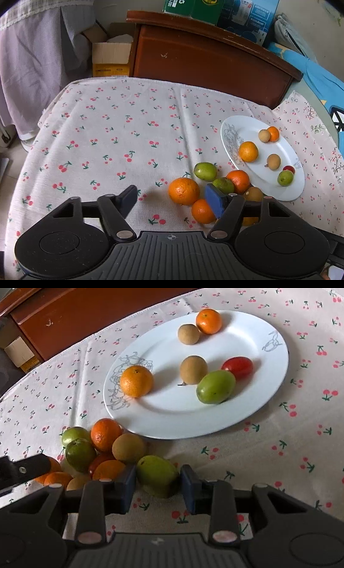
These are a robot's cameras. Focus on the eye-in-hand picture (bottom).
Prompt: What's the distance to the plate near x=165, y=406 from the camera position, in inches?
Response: 9

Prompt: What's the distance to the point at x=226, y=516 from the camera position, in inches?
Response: 3

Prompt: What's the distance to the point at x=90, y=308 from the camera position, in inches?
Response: 14

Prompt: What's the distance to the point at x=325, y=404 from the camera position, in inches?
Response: 6

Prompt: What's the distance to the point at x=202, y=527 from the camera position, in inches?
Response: 6

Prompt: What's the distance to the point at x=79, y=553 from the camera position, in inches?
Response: 2

